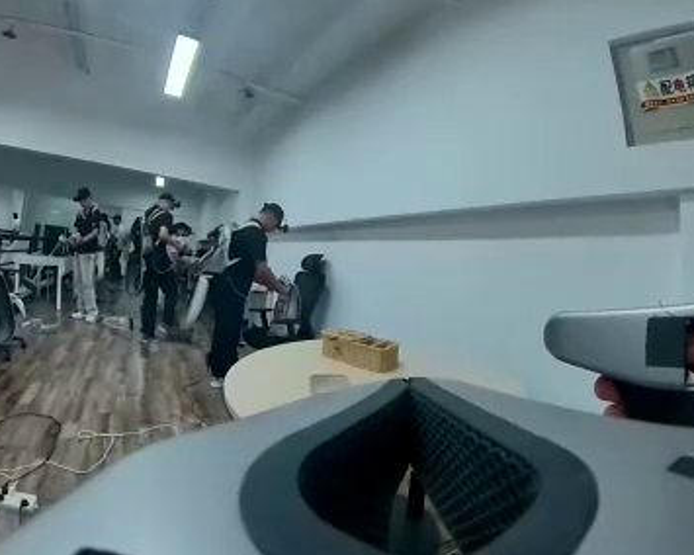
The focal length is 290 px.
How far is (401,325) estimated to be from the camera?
2.068 meters

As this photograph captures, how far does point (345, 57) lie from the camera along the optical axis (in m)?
2.401

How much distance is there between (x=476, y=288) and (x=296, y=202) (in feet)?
7.109

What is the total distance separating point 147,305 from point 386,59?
12.289 ft

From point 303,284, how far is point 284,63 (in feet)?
7.548

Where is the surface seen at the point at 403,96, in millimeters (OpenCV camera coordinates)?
(385, -1326, 1891)

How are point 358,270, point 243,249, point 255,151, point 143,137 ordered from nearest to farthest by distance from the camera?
point 243,249
point 358,270
point 143,137
point 255,151

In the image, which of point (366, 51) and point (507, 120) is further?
point (366, 51)

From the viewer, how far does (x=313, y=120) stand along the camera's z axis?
114.90 inches

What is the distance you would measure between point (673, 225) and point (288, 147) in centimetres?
361.6

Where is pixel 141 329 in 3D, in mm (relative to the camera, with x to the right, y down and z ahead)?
(-2542, 681, 3412)

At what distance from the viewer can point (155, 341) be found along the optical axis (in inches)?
130.83

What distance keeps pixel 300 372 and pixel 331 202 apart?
6.002 ft

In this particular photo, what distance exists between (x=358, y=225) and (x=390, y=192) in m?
0.554

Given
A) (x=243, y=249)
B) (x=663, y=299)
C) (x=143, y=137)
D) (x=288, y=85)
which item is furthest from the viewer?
(x=143, y=137)

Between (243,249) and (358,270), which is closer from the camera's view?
(243,249)

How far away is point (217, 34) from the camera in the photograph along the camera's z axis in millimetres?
2349

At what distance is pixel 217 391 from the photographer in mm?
2412

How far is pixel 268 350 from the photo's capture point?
1.232 m

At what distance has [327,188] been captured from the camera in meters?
2.633

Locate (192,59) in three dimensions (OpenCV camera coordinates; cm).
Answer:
(-147.3, -189.1, 215.0)

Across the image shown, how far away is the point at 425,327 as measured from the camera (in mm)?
1902

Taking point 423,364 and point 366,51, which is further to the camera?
point 366,51
